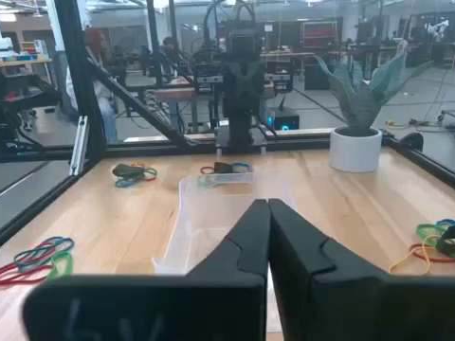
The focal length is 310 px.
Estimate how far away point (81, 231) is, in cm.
45.7
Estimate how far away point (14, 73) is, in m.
0.748
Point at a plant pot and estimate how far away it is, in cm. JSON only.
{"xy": [355, 145], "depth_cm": 60.6}
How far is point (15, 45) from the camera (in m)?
2.717
